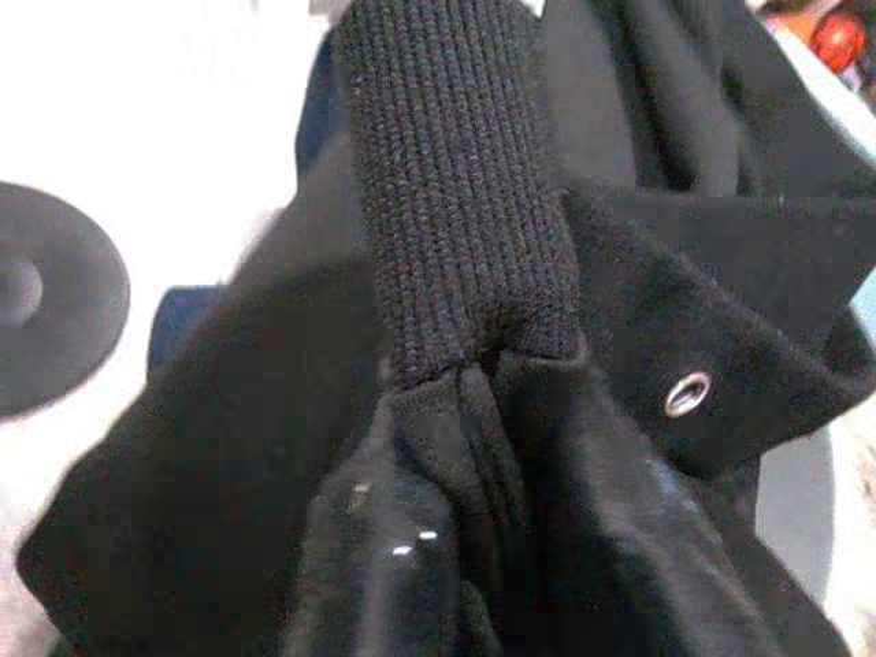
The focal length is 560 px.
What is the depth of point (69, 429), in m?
0.62
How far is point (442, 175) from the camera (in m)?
0.07
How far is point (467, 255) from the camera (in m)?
0.07
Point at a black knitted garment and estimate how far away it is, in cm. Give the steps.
Position in the image: (472, 259)
Endpoints: (363, 197), (547, 167)
Span in the image = √((547 - 363)² + (197 - 167)²) = 186 px
Real span ≈ 2.4 cm
Distance = focal length × real span / span in the image = 560 × 2.4 / 186 = 7.2 cm
